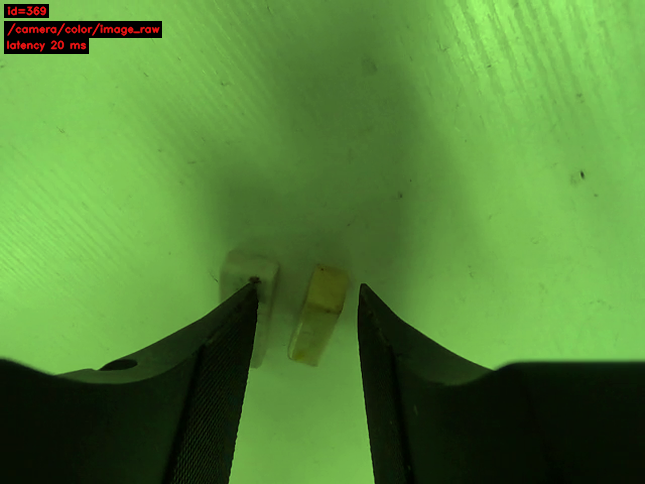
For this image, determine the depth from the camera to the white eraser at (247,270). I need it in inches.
The picture puts the white eraser at (247,270) at a depth of 5.8 inches.

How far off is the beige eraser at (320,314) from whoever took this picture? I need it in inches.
Relative to the camera, the beige eraser at (320,314) sits at a depth of 5.4 inches.

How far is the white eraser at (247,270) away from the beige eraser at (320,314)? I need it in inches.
The direct distance between the white eraser at (247,270) and the beige eraser at (320,314) works out to 1.3 inches.

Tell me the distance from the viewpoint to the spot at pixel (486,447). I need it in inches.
In this image, the depth of the spot at pixel (486,447) is roughly 1.5 inches.

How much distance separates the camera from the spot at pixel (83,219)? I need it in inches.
The camera sees the spot at pixel (83,219) at a depth of 6.2 inches.

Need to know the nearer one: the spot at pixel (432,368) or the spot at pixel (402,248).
Comparing how far the spot at pixel (432,368) and the spot at pixel (402,248) are from the camera, the nearer is the spot at pixel (432,368).

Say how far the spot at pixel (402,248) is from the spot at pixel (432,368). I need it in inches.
The direct distance between the spot at pixel (402,248) and the spot at pixel (432,368) works out to 2.8 inches.

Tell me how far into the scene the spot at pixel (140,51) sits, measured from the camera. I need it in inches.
The range from the camera to the spot at pixel (140,51) is 4.6 inches.

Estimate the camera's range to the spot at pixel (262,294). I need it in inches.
Seen from the camera, the spot at pixel (262,294) lies at a depth of 5.9 inches.

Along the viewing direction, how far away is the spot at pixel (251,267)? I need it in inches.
The spot at pixel (251,267) is at a depth of 5.8 inches.

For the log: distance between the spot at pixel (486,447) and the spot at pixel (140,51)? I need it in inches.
The 3D distance between the spot at pixel (486,447) and the spot at pixel (140,51) comes to 5.2 inches.

